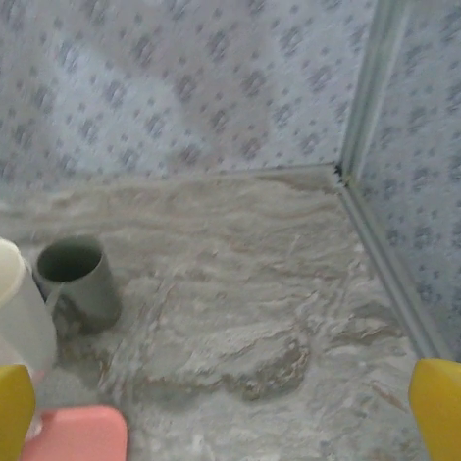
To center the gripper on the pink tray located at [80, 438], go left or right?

left

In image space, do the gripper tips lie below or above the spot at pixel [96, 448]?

above

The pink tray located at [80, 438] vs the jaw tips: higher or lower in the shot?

lower

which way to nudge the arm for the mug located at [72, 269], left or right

left

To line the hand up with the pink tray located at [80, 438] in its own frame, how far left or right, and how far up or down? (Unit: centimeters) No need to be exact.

left by 15 cm and down by 31 cm

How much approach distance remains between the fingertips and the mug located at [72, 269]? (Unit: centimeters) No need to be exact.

35 cm

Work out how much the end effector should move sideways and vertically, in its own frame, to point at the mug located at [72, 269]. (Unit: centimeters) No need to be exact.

left by 18 cm and down by 17 cm

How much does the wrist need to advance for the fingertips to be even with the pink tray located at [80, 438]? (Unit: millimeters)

212 mm

